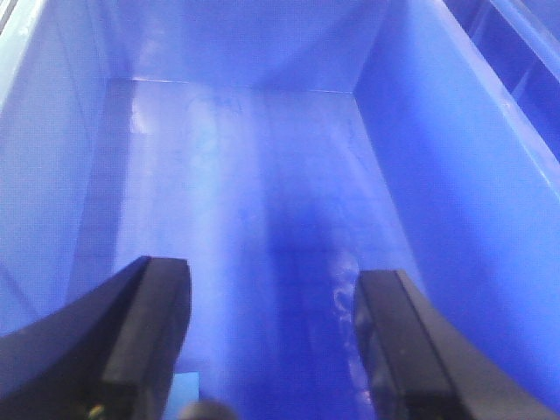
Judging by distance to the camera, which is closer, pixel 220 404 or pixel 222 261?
pixel 220 404

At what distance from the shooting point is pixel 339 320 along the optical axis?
35.9 centimetres

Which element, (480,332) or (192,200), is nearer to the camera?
(480,332)

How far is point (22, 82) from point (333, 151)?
320 mm

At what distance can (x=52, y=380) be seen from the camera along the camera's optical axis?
0.06 m

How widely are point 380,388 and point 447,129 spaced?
1.059ft

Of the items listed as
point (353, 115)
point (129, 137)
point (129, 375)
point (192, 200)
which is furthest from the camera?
point (353, 115)

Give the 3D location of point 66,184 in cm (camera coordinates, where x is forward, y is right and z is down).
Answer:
(34.2, -16.0, -0.5)

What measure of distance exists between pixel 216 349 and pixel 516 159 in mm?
251

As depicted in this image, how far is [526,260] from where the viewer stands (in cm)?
28.1

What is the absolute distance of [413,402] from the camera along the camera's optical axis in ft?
0.23

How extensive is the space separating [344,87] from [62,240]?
0.38 meters

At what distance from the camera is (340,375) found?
330 mm

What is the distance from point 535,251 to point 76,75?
373mm

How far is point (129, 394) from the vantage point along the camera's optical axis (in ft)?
0.24

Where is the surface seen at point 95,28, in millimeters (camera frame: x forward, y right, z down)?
(440, -176, -164)

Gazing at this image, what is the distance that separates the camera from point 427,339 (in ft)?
0.27

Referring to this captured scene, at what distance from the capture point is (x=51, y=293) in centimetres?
30.3

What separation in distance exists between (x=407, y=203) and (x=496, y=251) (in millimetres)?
123

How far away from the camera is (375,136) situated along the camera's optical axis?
49.4 centimetres

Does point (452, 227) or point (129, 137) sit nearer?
point (452, 227)

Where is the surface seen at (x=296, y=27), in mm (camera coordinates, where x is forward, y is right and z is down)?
(479, 28, -180)

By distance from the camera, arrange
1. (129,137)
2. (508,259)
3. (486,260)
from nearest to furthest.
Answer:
(508,259) < (486,260) < (129,137)
